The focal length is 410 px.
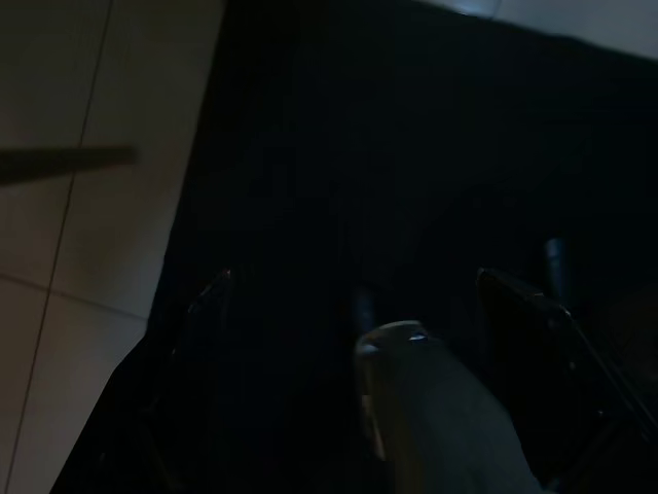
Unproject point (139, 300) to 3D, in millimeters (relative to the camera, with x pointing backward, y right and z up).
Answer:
(-716, -332, -91)

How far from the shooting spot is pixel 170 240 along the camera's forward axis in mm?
619

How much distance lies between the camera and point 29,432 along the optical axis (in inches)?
30.24

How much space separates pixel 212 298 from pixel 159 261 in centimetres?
65.9

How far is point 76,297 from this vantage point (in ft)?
2.43

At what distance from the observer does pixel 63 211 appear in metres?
0.72

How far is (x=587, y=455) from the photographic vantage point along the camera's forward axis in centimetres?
6.7

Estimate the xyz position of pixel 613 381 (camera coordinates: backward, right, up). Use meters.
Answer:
(-0.068, 0.048, -0.022)

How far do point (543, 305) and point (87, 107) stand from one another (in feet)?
2.62

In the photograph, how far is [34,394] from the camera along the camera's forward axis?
30.00 inches

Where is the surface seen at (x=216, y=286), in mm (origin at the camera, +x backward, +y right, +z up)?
(-96, -26, -9)

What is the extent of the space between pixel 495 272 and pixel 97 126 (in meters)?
0.76

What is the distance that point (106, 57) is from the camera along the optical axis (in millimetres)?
678

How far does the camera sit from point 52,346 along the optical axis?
2.470 feet

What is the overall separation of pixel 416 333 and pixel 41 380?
2.560ft

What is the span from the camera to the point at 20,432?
2.514 feet
